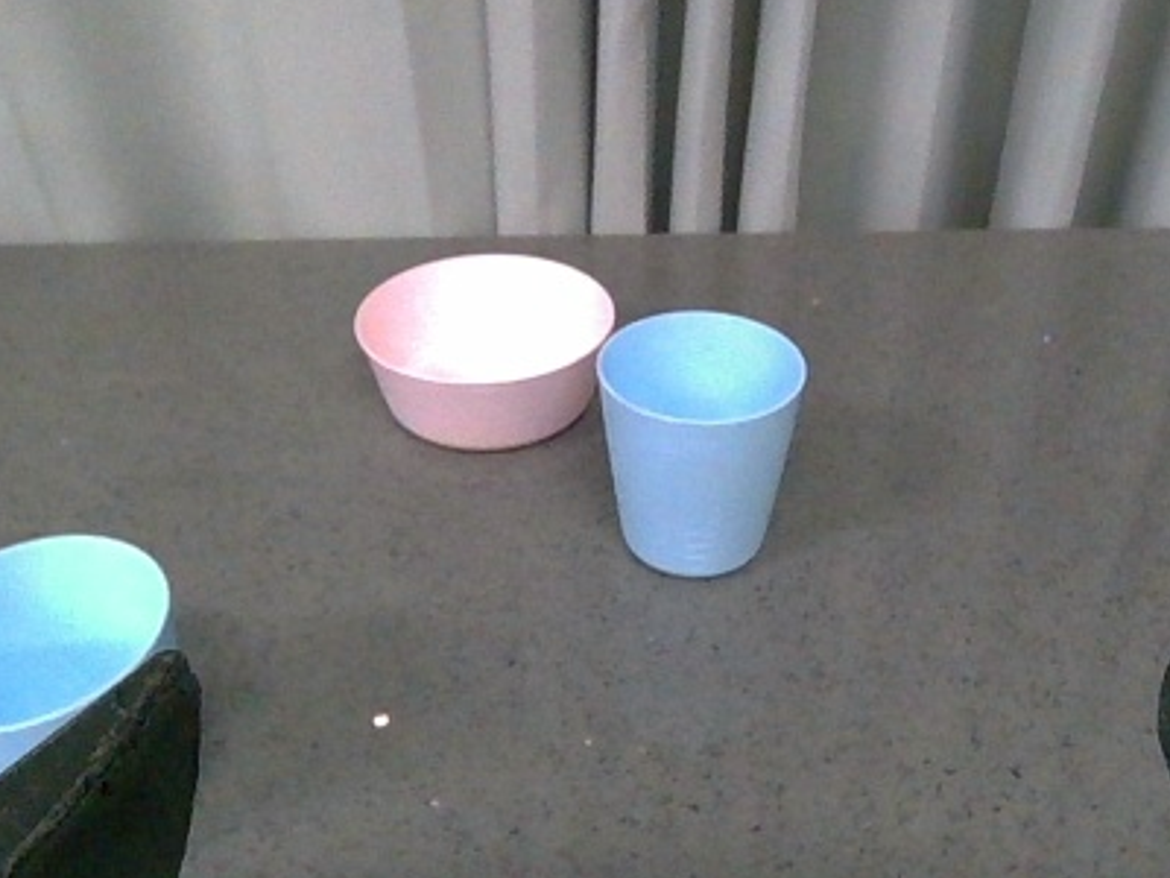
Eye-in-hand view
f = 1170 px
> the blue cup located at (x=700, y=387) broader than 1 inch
yes
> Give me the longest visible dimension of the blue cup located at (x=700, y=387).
4.1 inches
